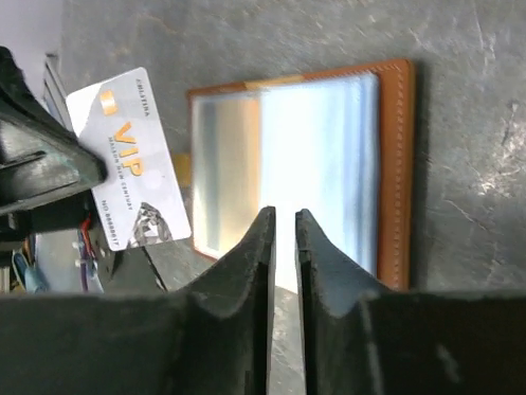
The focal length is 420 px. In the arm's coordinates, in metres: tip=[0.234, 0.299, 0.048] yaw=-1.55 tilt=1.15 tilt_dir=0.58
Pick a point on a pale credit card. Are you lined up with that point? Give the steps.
Pale credit card: pixel (114, 111)
Where the gripper would land if lowered vertically: (336, 212)
Offset right in the picture ≈ -0.096 m
Offset up in the picture ≈ 0.047 m
Picture right, in the arm's axes = (cos(yaw), sin(yaw)) = (cos(-1.55), sin(-1.55)) = (0.021, -1.000)
Picture up, in the arm's axes = (-sin(yaw), cos(yaw)) = (1.000, 0.021)
Move = offset right × picture right + offset up × picture up = -0.096 × (0.021, -1.000) + 0.047 × (1.000, 0.021) = (0.045, 0.097) m
Goal = tip + move = (0.234, 0.299) + (0.045, 0.097) = (0.279, 0.396) m
Distance to move = √(0.045² + 0.097²) = 0.107 m
Lined up (within 0.02 m)? 0.107 ≥ 0.02, so no
